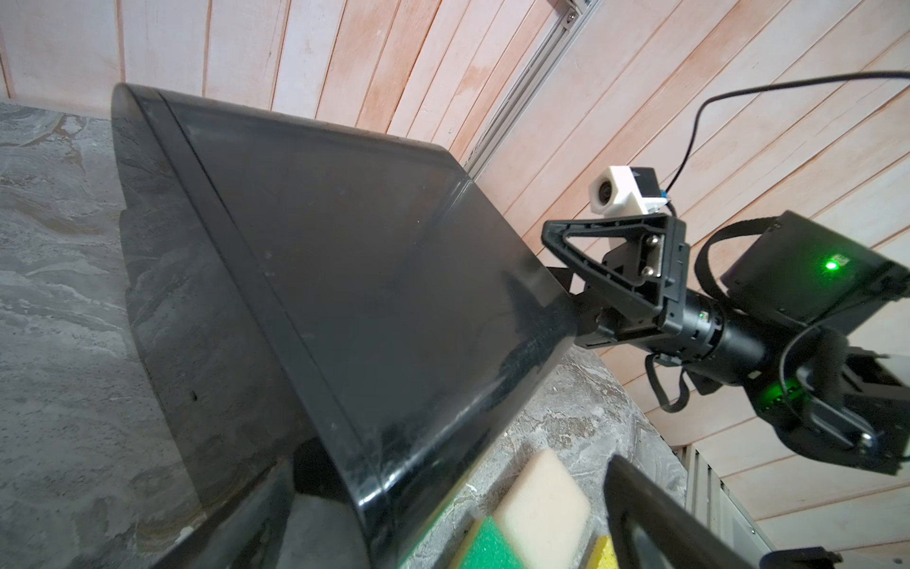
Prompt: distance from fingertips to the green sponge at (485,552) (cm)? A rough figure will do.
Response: 22

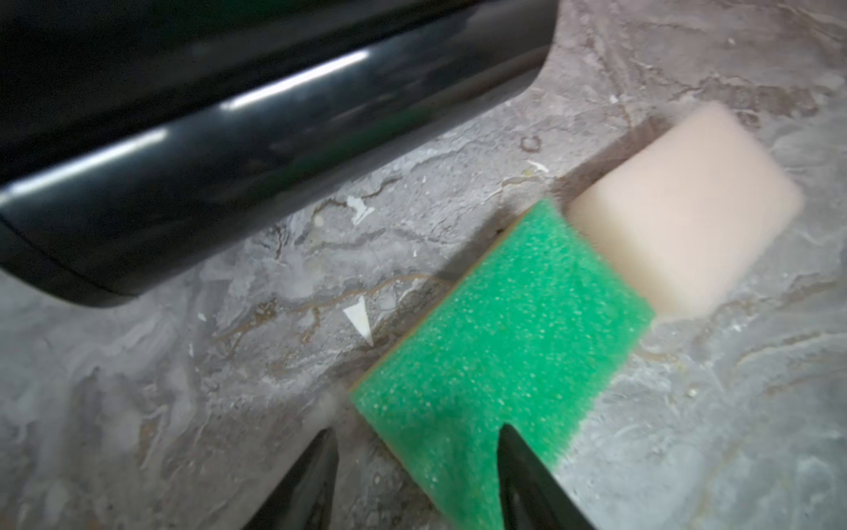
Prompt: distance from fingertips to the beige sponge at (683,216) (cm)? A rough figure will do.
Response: 15

